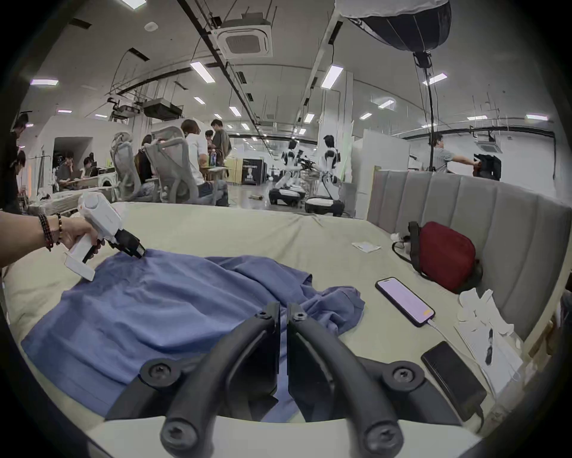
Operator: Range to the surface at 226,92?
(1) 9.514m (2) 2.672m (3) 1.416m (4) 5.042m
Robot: (4) 5.042m
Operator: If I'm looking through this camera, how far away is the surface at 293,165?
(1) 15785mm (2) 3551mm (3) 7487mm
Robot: (2) 3551mm
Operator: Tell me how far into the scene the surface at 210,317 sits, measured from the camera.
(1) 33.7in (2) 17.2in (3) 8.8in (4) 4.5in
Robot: (3) 8.8in
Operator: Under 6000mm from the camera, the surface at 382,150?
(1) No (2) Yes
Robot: (2) Yes
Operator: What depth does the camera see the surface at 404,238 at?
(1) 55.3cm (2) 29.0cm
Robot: (1) 55.3cm
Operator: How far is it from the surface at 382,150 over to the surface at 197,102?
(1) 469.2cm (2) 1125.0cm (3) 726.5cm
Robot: (3) 726.5cm
